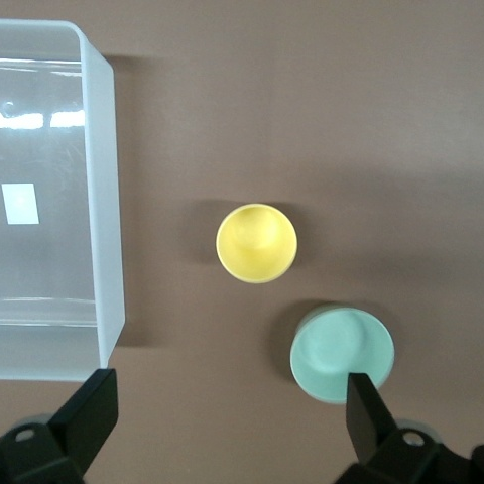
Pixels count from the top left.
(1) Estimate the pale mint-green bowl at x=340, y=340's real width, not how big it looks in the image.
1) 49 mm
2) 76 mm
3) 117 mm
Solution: 3)
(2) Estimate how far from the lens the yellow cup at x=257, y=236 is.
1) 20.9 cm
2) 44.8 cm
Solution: 2)
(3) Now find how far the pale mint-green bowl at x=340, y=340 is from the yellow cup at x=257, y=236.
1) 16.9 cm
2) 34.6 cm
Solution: 1)
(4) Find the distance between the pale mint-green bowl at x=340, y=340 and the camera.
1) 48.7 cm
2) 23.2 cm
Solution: 1)
